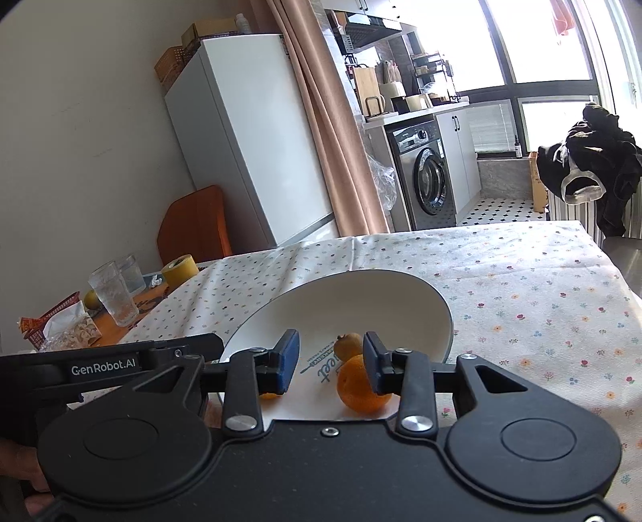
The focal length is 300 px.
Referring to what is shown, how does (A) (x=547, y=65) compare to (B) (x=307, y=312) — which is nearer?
(B) (x=307, y=312)

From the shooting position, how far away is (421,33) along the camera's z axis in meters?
2.077

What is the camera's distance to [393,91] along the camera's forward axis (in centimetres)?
185.7

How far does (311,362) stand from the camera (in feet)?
0.881

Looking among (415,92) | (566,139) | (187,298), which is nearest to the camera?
(187,298)

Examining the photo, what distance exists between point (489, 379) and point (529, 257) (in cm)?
29.6

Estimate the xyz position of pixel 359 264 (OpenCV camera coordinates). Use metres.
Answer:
(0.043, -0.002, 0.431)

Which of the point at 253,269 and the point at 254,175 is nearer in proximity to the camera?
the point at 253,269

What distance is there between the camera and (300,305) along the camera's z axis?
0.326 meters

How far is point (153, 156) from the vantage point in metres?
1.200

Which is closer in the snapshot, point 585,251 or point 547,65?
point 585,251

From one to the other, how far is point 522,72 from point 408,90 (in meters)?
1.101

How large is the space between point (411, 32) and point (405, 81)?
54.3 cm

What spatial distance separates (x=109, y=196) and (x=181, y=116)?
1.638 feet

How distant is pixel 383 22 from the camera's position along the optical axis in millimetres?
1568

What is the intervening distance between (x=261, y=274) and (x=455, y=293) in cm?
33.1

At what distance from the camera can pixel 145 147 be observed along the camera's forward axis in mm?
1160

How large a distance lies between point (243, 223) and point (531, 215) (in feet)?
6.647

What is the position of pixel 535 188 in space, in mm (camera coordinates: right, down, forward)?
(1559, -579, 1828)

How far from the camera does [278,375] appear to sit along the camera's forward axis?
9.4cm

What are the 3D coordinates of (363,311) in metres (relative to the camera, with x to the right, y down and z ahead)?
(0.034, 0.047, 0.302)

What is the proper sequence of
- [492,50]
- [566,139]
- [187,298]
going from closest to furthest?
[187,298], [566,139], [492,50]

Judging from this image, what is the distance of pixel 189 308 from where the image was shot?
0.465 metres
